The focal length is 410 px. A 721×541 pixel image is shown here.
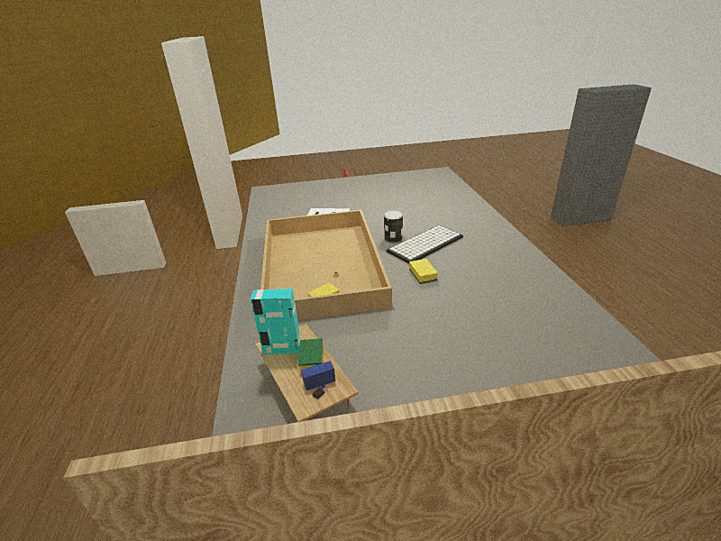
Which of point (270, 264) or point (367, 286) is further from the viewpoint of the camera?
point (270, 264)

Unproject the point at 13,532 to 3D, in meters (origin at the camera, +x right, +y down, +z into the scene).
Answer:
(-1.360, 1.025, 1.620)

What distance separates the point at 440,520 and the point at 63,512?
1806 millimetres

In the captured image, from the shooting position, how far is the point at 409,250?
157.0 cm

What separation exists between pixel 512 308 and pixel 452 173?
1.227m

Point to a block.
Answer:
(318, 375)

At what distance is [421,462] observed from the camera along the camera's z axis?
521 millimetres

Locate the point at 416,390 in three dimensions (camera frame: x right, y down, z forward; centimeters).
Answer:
(13.8, 29.6, 101.7)

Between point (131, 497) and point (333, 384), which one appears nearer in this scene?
point (131, 497)

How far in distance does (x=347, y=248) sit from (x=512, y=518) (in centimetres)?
113.5

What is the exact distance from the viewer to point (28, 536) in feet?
5.267

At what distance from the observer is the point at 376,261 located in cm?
145.6

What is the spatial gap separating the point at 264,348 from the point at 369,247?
685 millimetres

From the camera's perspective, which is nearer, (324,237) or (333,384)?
(333,384)

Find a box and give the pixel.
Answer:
(276, 321)

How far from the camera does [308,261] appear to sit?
1.559m

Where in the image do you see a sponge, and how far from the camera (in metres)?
[310,353], 1.005 metres

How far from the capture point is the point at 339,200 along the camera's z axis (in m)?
2.054

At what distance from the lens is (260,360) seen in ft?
3.715

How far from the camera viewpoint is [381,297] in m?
1.275
